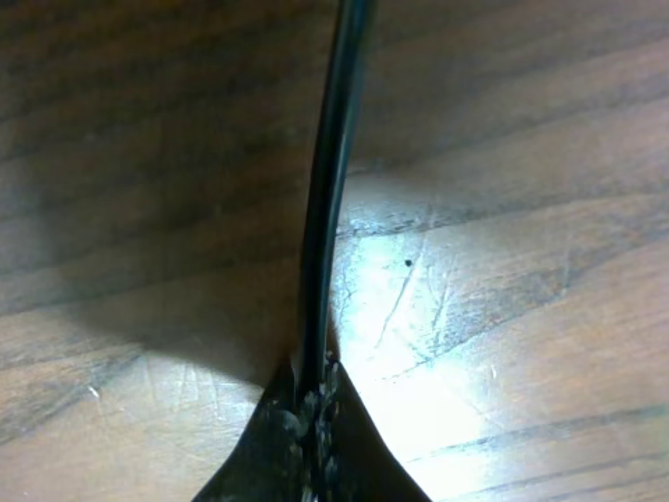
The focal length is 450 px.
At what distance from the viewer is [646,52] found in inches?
2.83

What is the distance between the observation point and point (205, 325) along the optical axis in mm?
86

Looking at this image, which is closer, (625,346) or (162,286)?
(162,286)

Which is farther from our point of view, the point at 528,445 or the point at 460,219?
the point at 528,445

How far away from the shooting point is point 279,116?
6.9cm

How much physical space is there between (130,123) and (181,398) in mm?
59

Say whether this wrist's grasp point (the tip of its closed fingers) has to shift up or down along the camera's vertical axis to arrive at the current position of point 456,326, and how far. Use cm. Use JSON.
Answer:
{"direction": "up", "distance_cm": 1.9}

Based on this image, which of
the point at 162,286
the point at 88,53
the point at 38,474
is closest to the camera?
the point at 88,53

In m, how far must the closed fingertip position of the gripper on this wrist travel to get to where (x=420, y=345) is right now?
0.030

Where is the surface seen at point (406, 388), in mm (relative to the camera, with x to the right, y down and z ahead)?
(16, 31, 102)

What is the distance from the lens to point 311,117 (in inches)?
2.74

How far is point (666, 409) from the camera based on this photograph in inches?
4.61

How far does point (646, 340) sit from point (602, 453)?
0.129 ft

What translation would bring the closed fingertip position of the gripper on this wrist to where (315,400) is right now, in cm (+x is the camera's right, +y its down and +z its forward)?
(0.5, -0.9, -1.7)

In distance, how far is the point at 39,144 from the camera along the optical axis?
65 mm

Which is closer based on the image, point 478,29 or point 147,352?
point 478,29

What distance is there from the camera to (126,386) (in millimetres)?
92

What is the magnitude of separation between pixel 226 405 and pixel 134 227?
4.6 centimetres

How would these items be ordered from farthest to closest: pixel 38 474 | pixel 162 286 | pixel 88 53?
pixel 38 474, pixel 162 286, pixel 88 53

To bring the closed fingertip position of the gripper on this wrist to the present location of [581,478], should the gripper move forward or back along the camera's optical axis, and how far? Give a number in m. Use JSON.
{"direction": "forward", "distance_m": 0.034}

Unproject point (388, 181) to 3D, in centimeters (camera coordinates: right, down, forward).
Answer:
(0.9, -1.2, 7.7)

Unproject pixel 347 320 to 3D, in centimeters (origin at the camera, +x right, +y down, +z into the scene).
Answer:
(0.2, 1.4, 9.0)

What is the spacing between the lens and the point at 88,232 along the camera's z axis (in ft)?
0.241

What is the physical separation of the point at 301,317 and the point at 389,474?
3.6cm

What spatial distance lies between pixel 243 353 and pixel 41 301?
3.9 centimetres

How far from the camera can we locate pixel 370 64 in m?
0.067
